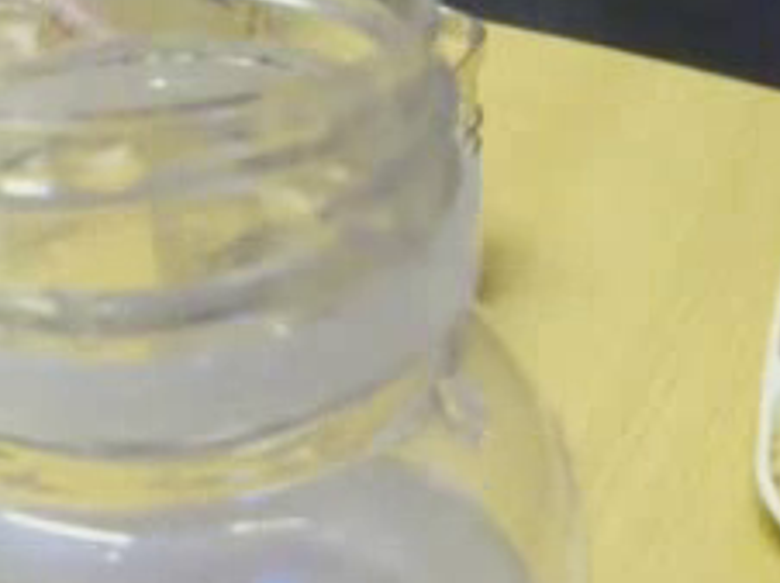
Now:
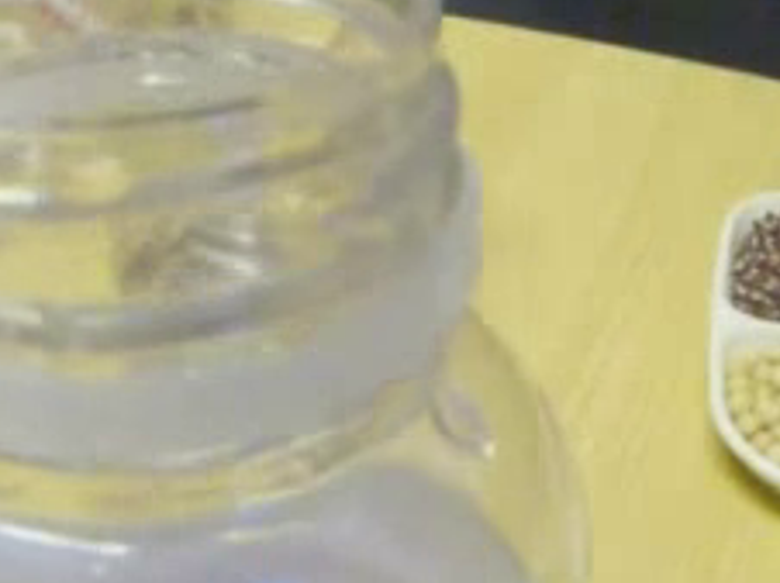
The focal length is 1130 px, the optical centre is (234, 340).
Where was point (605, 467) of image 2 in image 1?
[647, 524]
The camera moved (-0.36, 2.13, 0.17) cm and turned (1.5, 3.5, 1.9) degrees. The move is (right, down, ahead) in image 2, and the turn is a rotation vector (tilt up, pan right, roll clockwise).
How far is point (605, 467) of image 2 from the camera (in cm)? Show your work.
In image 1: (647, 524)
Lens distortion: too large to triangulate
Estimated depth: about 28.1 cm
